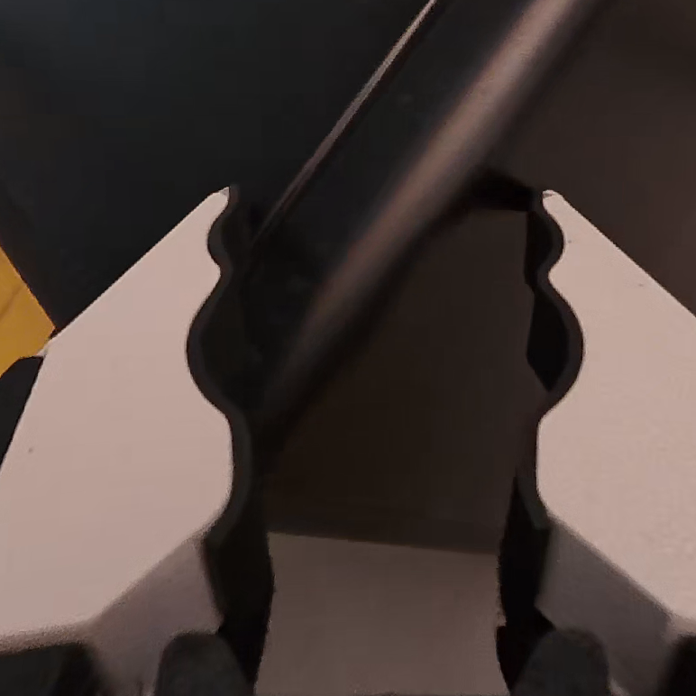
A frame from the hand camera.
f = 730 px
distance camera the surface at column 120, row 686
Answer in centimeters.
7.2 cm
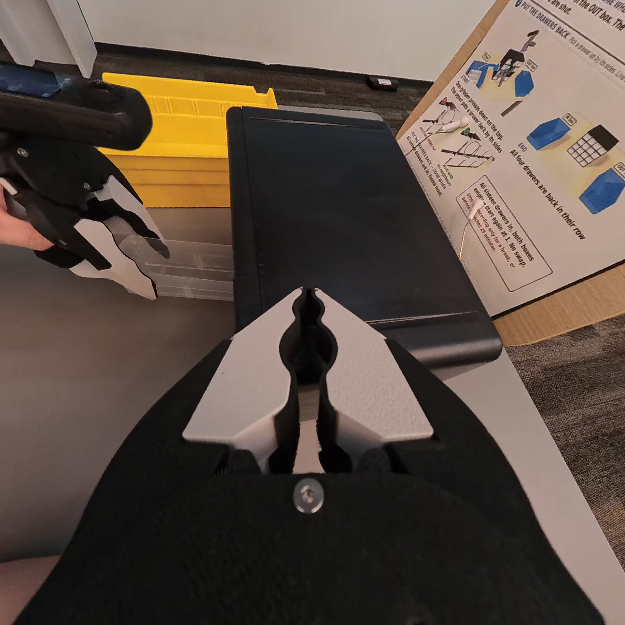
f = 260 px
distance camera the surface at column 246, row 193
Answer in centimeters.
19.1 cm
